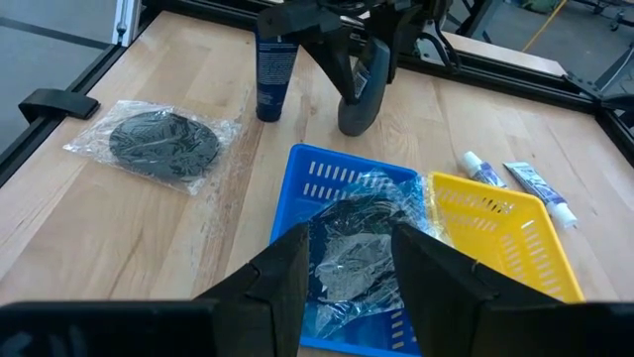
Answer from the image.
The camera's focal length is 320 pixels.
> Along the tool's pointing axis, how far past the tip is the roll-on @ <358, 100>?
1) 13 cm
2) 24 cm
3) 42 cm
2
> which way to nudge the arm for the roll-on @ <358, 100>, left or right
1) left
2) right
2
